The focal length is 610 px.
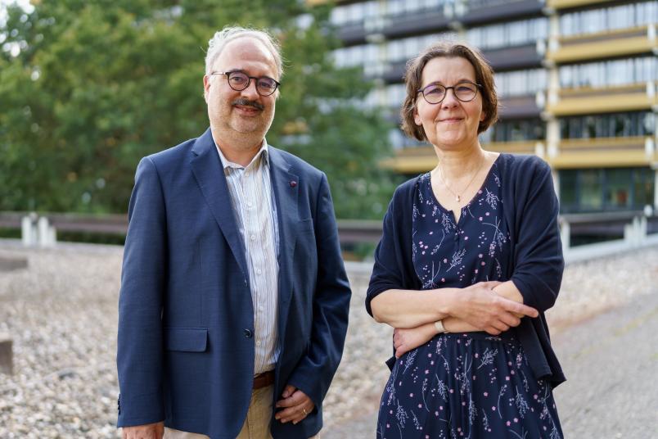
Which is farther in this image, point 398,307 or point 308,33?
point 308,33

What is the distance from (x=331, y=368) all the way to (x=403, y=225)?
26.6 inches

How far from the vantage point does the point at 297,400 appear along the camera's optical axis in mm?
2410

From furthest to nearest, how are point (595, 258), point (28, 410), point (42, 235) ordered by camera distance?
point (42, 235) → point (595, 258) → point (28, 410)

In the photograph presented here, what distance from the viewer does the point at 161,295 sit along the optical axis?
2252 mm

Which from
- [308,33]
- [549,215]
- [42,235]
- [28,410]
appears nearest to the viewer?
[549,215]

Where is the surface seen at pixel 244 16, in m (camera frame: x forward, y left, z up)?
(20.66, 2.88, 6.88)

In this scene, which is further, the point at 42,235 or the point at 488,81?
the point at 42,235

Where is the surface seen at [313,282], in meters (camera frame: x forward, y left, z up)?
(2.55, 0.07, -0.27)

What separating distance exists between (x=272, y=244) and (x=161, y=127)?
18670 mm

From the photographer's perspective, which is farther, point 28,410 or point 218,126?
point 28,410

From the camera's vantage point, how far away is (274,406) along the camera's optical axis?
2402 millimetres

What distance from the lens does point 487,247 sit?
2102 mm

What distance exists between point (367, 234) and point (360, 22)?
110 ft

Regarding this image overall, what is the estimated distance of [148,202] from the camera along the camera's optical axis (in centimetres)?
224

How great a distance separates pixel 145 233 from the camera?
220cm

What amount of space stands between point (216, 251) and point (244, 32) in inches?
34.4

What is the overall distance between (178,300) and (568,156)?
38.0 meters

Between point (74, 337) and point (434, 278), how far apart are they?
6346 millimetres

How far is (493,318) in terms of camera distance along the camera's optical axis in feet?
6.70

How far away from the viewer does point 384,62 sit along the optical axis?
42.5m

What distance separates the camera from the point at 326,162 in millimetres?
23406

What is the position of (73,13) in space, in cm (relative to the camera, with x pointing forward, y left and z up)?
(2084, 876, 705)
